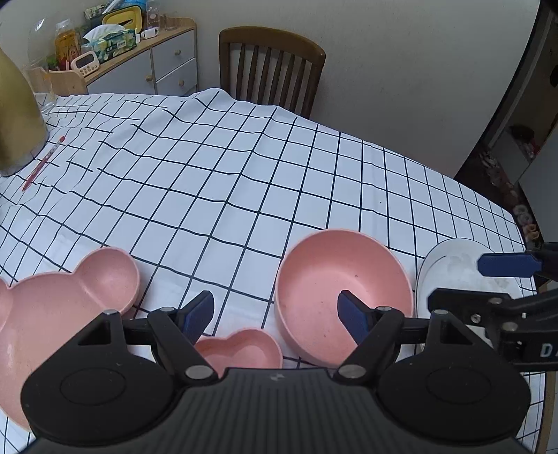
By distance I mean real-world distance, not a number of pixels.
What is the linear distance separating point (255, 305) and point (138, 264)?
0.407ft

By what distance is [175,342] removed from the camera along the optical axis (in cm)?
7.3

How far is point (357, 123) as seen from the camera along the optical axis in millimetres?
1011

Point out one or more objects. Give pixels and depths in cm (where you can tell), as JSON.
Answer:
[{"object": "small pink heart-shaped dish", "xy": [240, 352], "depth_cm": 20.0}, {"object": "round pink plastic bowl", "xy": [343, 286]}]

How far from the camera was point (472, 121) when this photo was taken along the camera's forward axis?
2.623ft

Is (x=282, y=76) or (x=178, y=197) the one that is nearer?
(x=178, y=197)

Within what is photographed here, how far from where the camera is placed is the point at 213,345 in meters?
0.191

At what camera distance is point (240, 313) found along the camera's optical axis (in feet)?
0.733

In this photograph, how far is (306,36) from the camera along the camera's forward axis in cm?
76.8

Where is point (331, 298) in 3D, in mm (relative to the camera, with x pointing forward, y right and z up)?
(231, 51, -60)

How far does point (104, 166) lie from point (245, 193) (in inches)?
8.40

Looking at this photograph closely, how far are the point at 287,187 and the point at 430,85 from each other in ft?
2.961

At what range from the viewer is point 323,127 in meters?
0.405

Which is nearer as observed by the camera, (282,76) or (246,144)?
(246,144)

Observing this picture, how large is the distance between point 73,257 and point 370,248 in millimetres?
309

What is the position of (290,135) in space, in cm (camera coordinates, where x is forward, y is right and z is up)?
(37.9, 2.2, 14.8)

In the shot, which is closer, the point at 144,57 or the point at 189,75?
the point at 144,57

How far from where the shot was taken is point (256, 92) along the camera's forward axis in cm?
98.5
